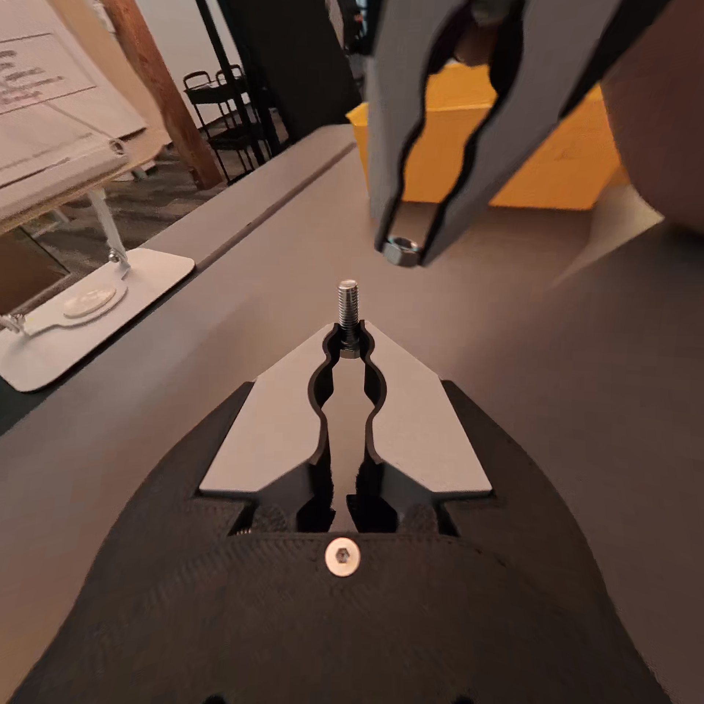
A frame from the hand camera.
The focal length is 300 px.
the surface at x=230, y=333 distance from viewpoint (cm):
29
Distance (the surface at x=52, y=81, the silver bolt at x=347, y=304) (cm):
35
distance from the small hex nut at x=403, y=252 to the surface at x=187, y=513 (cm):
11
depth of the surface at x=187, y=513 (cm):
6
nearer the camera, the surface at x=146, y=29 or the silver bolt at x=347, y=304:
silver bolt at x=347, y=304
